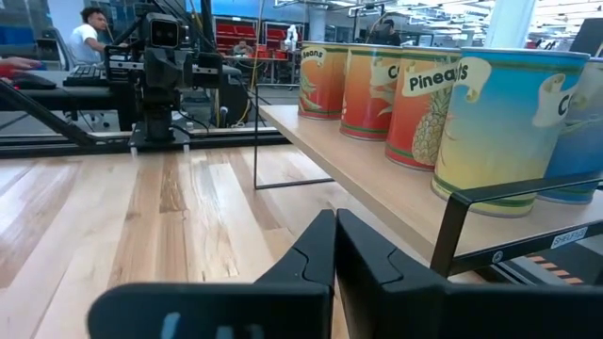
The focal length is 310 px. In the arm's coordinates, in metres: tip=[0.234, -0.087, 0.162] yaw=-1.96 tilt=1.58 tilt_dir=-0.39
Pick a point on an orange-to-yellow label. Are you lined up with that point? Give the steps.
Orange-to-yellow label: pixel (373, 60)
Where the gripper would land, going straight down: below the picture
Error right in the picture ≈ 0.057 m
Error up in the picture ≈ 0.241 m
Picture right, in the arm's axes = (cos(yaw), sin(yaw)) = (cos(-1.96), sin(-1.96)) = (-0.379, -0.925)
Picture up, in the arm's axes = (-sin(yaw), cos(yaw)) = (0.925, -0.379)
Move = error right · picture right + error up · picture up = 0.057 · (-0.379, -0.925) + 0.241 · (0.925, -0.379) = (0.201, -0.144) m
Target = tip + move = (0.234, -0.087) + (0.201, -0.144) = (0.435, -0.231) m
Distance to move = √(0.201² + (-0.144)²) = 0.247 m
Lined up (within 0.02 m)? 0.247 ≥ 0.02, so no
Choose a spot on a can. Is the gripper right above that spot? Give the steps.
Can: pixel (513, 88)
Where the gripper would land, going straight down: below the picture
Error right in the picture ≈ 0.107 m
Error up in the picture ≈ 0.083 m
Picture right, in the arm's axes = (cos(yaw), sin(yaw)) = (cos(-1.96), sin(-1.96)) = (-0.379, -0.925)
Picture up, in the arm's axes = (-sin(yaw), cos(yaw)) = (0.925, -0.379)
Move = error right · picture right + error up · picture up = 0.107 · (-0.379, -0.925) + 0.083 · (0.925, -0.379) = (0.036, -0.130) m
Target = tip + move = (0.234, -0.087) + (0.036, -0.130) = (0.270, -0.217) m
Distance to move = √(0.036² + (-0.130)²) = 0.135 m
Lined up (within 0.02 m)? 0.135 ≥ 0.02, so no
